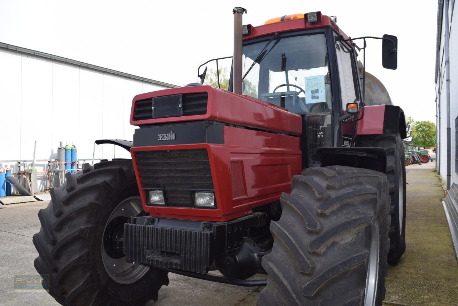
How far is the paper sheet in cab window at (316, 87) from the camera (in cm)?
339.6
